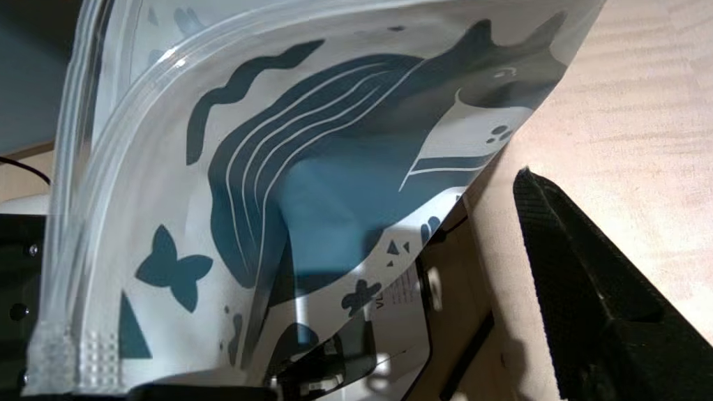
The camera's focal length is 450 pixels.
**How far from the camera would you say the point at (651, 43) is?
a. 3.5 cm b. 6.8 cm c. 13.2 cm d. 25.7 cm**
d

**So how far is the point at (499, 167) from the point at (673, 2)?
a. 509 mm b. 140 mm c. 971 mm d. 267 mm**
b

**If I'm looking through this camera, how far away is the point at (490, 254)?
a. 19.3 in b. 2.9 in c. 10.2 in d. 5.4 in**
c

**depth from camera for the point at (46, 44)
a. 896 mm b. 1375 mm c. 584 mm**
a

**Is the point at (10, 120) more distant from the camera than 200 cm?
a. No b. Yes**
a

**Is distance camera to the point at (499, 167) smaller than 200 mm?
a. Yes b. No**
b

